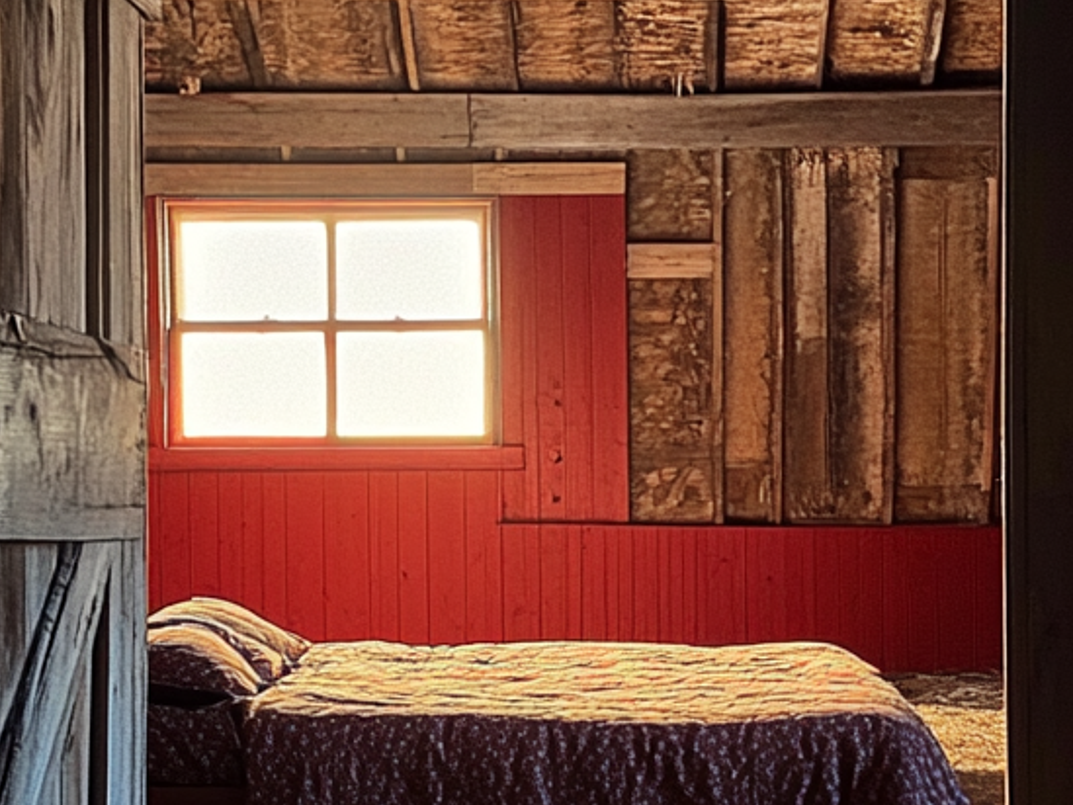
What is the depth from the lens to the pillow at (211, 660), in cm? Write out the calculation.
Edge pixels: (148, 677), (258, 677)
Real span across the line of sight ≈ 28.6 cm
Apparent span = 258 − 148 = 110 px
Focal length ≈ 1940 px
Depth = focal length × real span ÷ apparent span = 1940 × 28.6 ÷ 110 = 504.4 cm
